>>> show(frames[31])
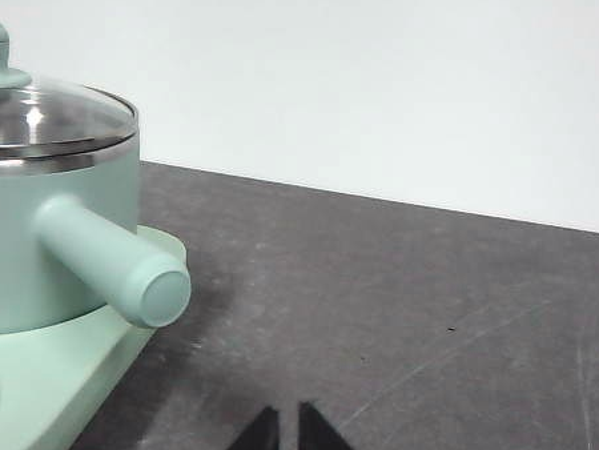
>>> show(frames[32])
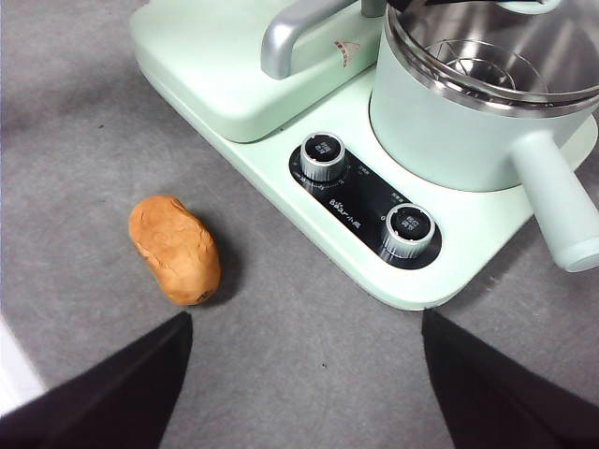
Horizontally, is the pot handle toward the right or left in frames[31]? Left
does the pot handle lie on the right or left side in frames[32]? Right
